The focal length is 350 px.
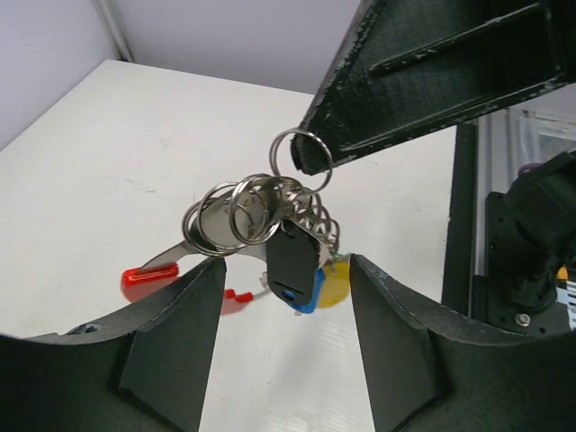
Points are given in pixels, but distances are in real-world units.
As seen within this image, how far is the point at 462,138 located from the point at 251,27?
408 millimetres

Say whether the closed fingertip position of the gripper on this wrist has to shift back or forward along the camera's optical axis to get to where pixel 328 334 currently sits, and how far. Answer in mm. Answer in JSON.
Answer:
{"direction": "forward", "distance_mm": 235}

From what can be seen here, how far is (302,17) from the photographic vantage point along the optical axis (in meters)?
0.582

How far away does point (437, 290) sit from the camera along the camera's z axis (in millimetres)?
412

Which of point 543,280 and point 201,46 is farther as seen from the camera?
point 201,46

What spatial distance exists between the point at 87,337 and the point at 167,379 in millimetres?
26

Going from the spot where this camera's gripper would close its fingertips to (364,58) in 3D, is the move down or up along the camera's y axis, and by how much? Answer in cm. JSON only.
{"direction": "up", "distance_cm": 6.7}

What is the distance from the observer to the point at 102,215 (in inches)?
18.92

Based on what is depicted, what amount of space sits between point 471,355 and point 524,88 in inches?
3.73

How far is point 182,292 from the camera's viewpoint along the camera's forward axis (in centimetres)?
9.9

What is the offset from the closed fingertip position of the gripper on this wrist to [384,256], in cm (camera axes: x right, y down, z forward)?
(12.0, 2.6, 29.0)

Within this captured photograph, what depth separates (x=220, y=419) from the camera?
0.337 metres

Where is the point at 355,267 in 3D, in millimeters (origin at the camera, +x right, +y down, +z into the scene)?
(25, 18, 137)

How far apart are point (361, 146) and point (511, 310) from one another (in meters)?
0.374

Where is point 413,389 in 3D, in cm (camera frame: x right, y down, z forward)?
(2.6, 3.5, 7.3)

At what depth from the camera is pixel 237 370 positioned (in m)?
0.363

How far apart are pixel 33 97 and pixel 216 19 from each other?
13.40 inches

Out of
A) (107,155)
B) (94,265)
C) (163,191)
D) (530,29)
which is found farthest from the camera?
(107,155)

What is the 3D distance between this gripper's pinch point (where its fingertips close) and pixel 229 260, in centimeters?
29.9

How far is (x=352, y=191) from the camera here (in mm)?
499

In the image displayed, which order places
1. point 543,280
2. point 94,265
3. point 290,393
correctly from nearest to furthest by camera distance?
point 290,393 < point 543,280 < point 94,265

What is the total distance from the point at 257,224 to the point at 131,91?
63.3 centimetres

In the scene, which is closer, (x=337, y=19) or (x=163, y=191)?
(x=163, y=191)

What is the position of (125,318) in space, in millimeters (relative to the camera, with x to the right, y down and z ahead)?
(-38, 23, 82)

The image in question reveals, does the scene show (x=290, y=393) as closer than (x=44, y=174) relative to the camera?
Yes

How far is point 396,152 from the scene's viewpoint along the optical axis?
0.541 m

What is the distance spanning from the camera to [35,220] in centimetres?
47.7
